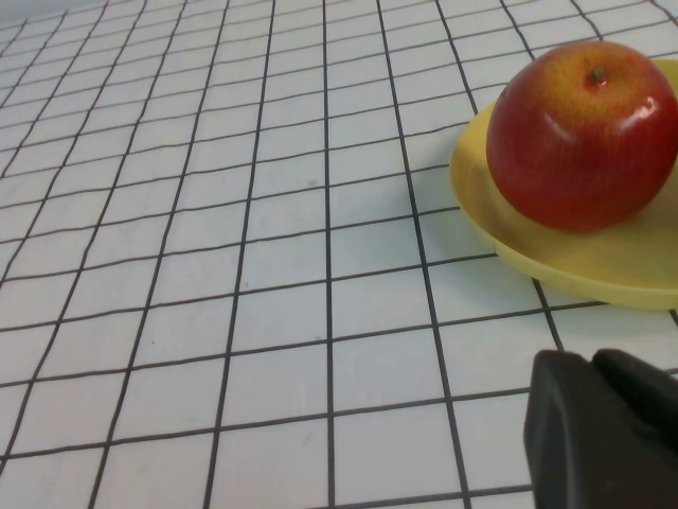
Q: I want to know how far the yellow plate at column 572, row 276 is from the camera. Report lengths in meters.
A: 0.265 m
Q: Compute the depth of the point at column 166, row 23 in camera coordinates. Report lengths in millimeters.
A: 614 mm
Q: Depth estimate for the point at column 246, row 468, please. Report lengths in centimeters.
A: 25.5 cm
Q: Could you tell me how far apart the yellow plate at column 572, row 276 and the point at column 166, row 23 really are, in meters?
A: 0.493 m
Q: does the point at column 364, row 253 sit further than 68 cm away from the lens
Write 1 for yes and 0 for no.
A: 0
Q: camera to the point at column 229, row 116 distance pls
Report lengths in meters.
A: 0.467 m
